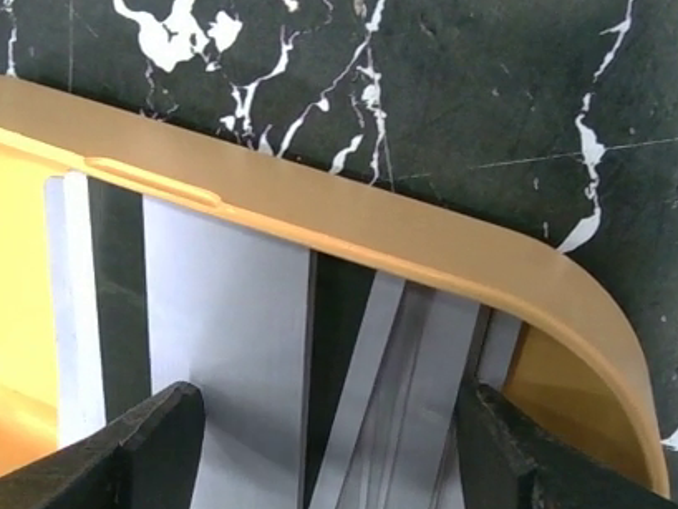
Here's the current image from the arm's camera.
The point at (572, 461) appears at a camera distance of 9 centimetres.
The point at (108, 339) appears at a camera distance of 15 centimetres.
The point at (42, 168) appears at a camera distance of 17 centimetres.
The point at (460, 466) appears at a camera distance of 14 centimetres.
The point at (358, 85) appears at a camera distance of 15 centimetres.
